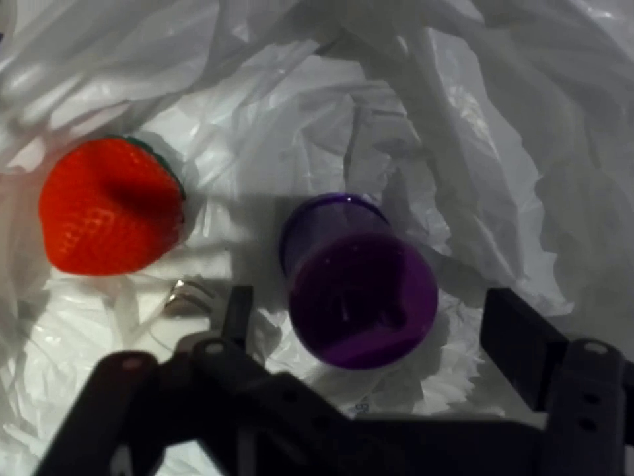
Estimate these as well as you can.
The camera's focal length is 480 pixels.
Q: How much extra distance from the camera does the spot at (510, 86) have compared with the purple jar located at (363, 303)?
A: About 42 millimeters.
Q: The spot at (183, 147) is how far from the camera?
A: About 167 millimeters.
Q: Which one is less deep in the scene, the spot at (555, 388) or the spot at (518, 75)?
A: The spot at (555, 388).
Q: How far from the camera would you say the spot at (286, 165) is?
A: About 179 millimeters.
